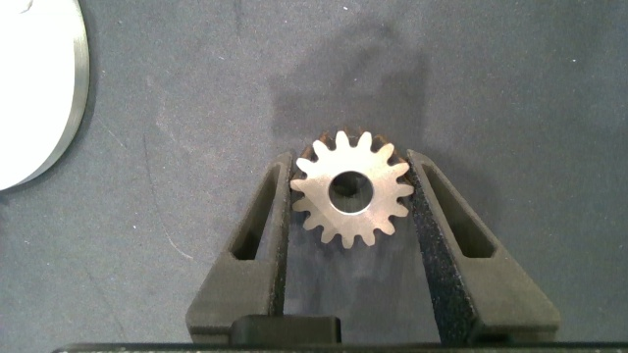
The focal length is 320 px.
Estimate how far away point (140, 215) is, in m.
0.15
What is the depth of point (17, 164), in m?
0.14
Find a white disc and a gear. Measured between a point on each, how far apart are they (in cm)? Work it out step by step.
White disc: pixel (44, 58), depth ≈ 12.5 cm
Gear: pixel (351, 189), depth ≈ 12.5 cm
Gap across the image ≈ 13.2 cm
Depth gap = 12.5 - 12.5 = 0.0 cm
Straight-line distance = √(gap across the image² + depth gap²) = √(13.2² + 0.0²) = 13.2 cm
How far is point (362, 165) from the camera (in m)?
0.11
